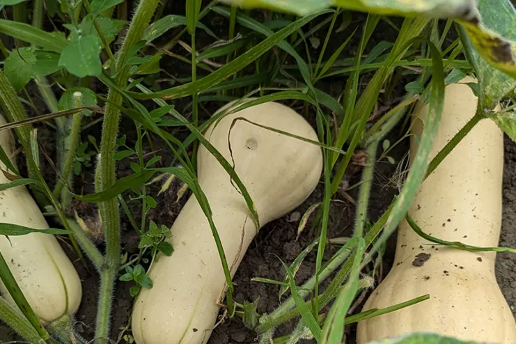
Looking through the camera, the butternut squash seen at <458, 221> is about 75 centimeters away.
